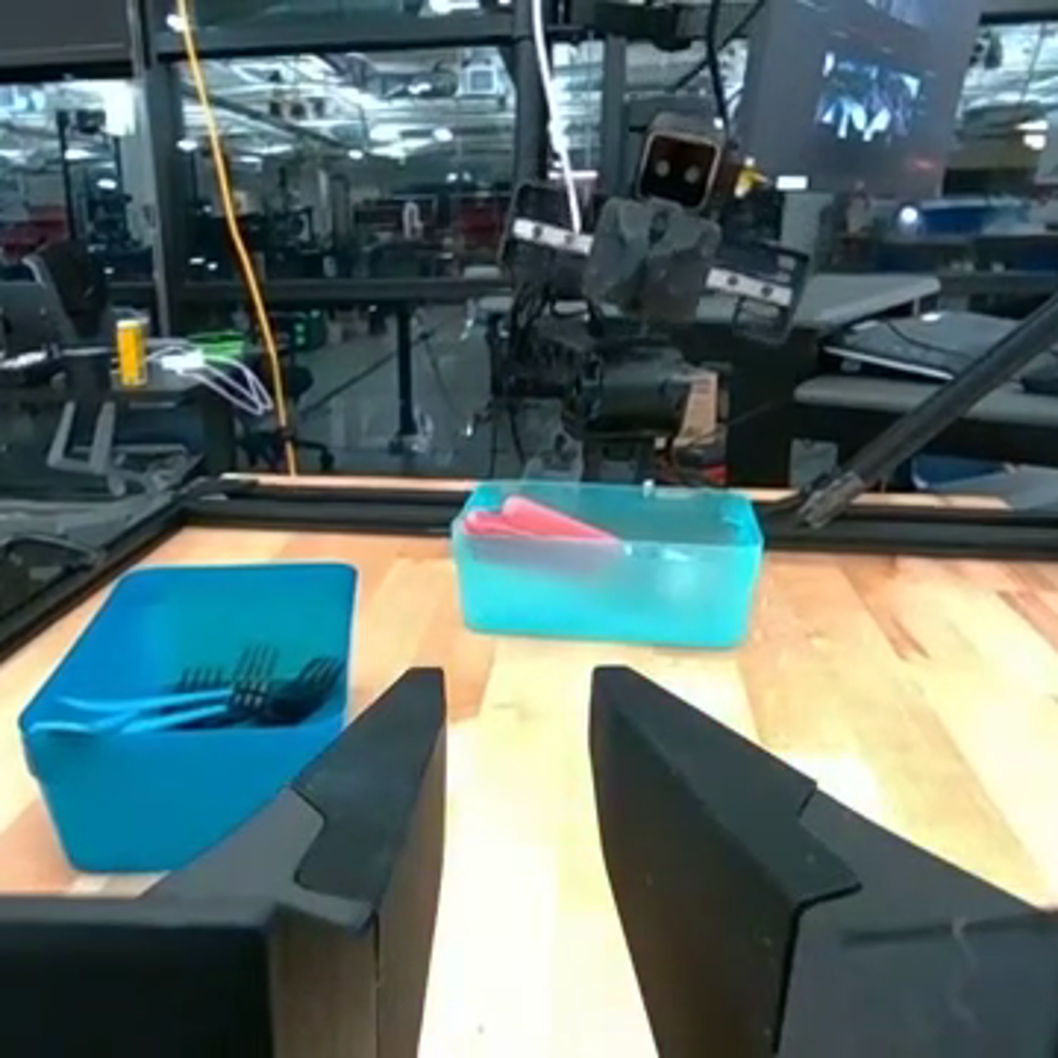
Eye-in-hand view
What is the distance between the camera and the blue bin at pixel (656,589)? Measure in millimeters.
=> 563 millimeters.
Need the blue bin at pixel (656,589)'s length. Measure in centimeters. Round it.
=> 18 centimeters.
